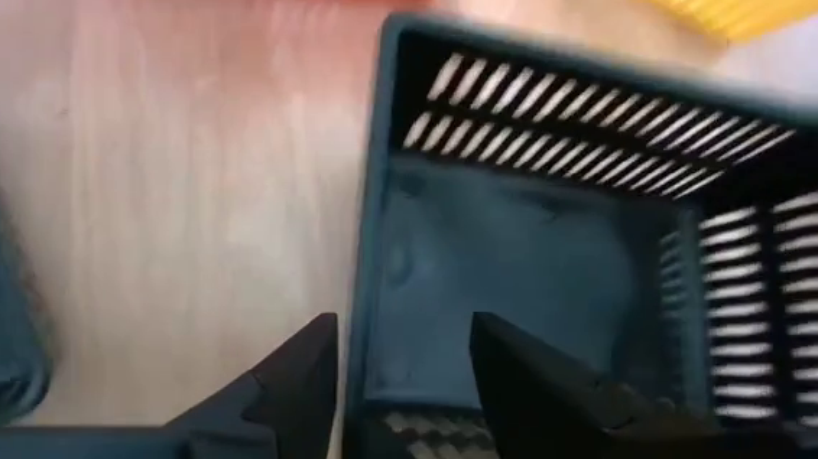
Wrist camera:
Hit the black basket seen at (593,191) sideways toward the farthest side edge of the frame. Which way is that, right or left? Answer: left
Counting pixel columns from the left edge, does the yellow basket seen at (737,12) come before the middle column? Answer: no
